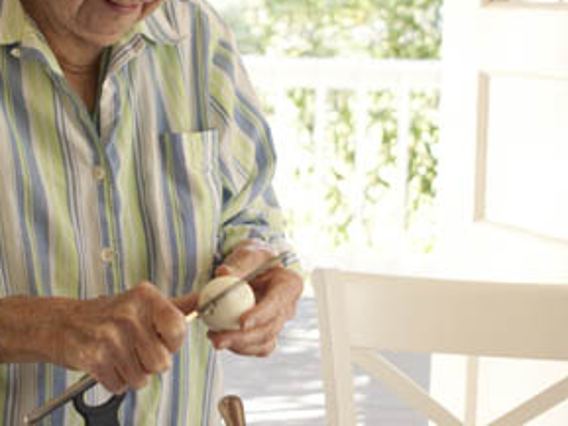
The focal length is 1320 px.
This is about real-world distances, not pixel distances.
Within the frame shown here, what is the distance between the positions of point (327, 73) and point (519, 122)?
3.14 meters

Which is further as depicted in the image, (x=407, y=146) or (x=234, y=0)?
(x=234, y=0)

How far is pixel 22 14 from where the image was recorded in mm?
1411

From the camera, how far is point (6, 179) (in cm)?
139

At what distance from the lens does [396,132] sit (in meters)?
5.56

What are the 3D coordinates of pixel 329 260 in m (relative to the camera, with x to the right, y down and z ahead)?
(0.19, 0.20, 5.64)

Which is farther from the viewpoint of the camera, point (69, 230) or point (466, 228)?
point (466, 228)

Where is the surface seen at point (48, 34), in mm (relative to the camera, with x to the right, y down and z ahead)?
(-267, -202, 1479)

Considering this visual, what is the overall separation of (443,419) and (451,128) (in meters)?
0.82

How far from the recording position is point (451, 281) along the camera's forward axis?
77.7 inches

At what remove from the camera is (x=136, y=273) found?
148 centimetres

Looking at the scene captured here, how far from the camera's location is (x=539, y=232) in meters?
2.34

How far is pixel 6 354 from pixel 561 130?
126 cm

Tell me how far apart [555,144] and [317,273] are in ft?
1.87

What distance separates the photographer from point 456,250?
102 inches

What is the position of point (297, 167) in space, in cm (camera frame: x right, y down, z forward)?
(6, -19, 562)

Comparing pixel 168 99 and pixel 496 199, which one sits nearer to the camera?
pixel 168 99

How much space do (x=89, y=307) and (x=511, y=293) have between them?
0.87 metres

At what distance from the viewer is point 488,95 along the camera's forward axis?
2.50 meters

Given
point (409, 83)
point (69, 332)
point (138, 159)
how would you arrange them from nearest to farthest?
point (69, 332) → point (138, 159) → point (409, 83)

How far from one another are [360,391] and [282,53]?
324 centimetres

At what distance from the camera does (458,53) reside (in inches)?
102

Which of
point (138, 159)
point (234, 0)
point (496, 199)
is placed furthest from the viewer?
point (234, 0)
